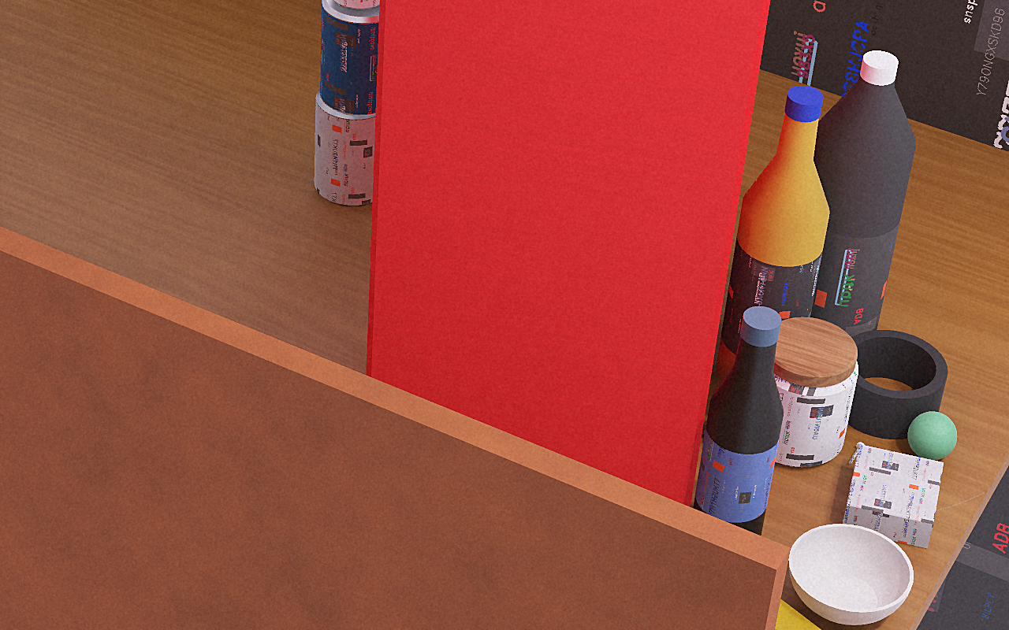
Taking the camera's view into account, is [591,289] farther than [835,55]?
No

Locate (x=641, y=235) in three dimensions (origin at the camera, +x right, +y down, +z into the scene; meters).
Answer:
(0.104, -0.060, 1.747)

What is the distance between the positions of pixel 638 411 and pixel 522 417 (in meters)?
0.10

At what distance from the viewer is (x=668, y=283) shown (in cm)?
177.0

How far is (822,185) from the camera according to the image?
200.1cm

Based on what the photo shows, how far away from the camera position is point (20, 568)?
1.60m

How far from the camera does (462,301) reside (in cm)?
181.5

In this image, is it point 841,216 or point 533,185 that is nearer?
point 533,185

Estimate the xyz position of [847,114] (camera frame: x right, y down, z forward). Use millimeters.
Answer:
(294, -172, 1969)

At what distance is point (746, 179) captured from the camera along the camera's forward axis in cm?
234.9

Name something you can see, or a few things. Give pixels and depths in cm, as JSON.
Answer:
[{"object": "box", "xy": [894, 494], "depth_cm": 194.0}, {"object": "bowl", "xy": [850, 573], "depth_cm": 189.8}]

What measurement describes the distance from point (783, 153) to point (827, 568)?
35.1 centimetres

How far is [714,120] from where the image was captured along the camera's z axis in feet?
5.49

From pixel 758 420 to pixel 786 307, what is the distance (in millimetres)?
214

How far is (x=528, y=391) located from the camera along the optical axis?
186.0 cm

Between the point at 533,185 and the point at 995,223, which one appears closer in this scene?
the point at 533,185

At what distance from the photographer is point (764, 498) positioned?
1884mm

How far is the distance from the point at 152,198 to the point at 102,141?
112mm
